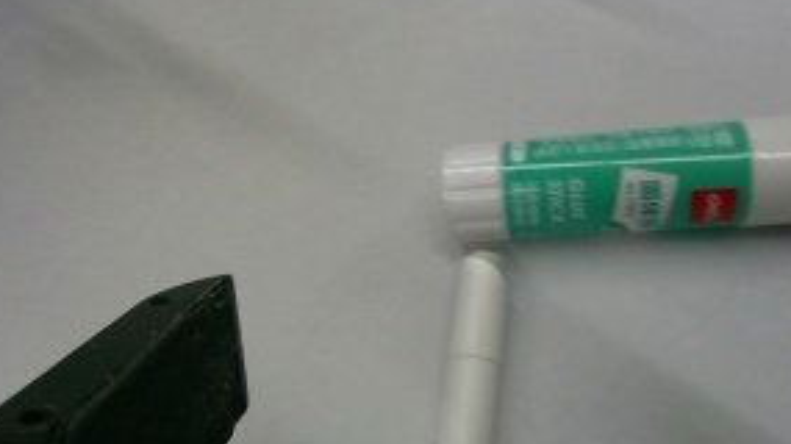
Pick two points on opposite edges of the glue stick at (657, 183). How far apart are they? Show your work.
True size ≈ 2.4 cm
Endpoints: (653, 127), (661, 230)
Size in the image = √((661 - 653)² + (230 - 127)²) = 103 px
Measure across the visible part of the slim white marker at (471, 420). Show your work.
True size ≈ 1.1 cm
Endpoints: (442, 417), (492, 423)
Size in the image = √((492 - 442)² + (423 - 417)²) = 50 px
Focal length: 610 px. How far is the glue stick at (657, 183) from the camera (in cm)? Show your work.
Depth = focal length · true size / size in the image = 610 · 2.4 / 103 = 14.2 cm
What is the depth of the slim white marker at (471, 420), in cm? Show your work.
Depth = focal length · true size / size in the image = 610 · 1.1 / 50 = 13.4 cm
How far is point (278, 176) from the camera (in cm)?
18.9
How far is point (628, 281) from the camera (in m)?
0.15
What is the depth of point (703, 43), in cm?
18.5
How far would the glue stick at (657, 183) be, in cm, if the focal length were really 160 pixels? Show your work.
Depth = focal length · true size / size in the image = 160 · 2.4 / 103 = 3.7 cm
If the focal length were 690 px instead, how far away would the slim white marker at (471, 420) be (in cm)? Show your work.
Depth = focal length · true size / size in the image = 690 · 1.1 / 50 = 15.2 cm
